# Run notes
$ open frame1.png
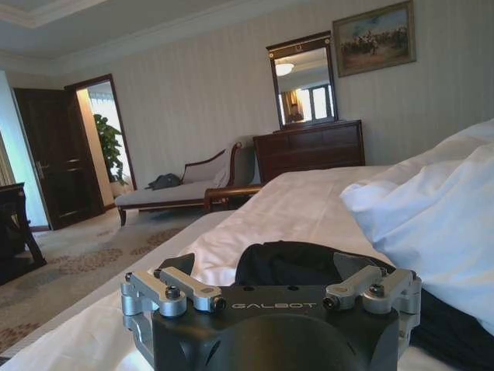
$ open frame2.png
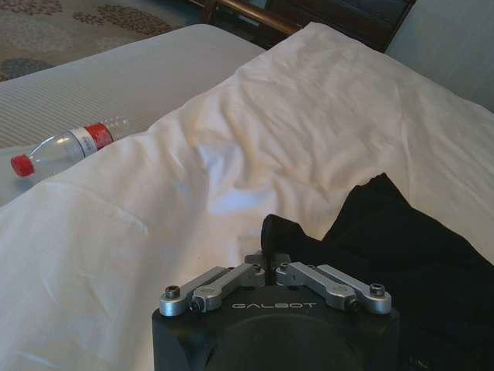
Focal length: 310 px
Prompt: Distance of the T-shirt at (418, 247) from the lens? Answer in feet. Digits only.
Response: 1.0

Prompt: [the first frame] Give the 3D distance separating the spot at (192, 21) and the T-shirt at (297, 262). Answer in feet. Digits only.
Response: 12.8

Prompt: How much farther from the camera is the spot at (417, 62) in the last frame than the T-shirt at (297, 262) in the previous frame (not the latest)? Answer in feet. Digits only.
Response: 7.9

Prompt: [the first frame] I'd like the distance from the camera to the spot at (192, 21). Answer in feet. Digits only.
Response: 12.1

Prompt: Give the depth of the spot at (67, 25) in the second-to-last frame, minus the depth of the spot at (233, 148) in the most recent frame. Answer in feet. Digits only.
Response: 9.6

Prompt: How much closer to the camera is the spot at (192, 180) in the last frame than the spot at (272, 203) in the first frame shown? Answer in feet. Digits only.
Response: 2.9

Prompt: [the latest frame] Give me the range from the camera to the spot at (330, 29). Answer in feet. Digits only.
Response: 4.5

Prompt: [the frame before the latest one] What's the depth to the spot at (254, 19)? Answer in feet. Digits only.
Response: 11.4

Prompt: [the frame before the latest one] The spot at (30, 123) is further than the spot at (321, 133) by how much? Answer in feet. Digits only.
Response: 2.7

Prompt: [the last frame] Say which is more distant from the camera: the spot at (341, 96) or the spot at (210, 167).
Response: spot at (341, 96)

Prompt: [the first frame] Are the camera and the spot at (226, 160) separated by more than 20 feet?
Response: no

